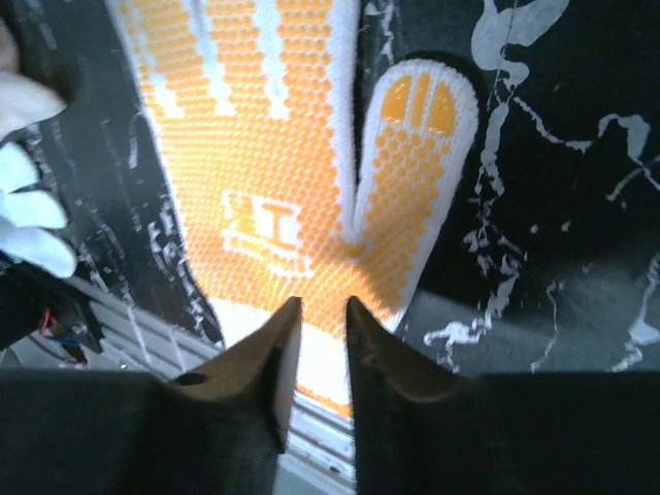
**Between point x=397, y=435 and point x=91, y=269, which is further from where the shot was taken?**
Point x=91, y=269.

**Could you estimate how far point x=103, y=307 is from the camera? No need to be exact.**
34 centimetres.

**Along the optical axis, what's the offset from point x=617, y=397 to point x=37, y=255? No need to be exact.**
29 centimetres.

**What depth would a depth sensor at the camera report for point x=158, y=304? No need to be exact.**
28 centimetres.

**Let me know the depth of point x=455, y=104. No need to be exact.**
11 centimetres.

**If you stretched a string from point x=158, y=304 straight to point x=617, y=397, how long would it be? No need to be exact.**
29 centimetres.

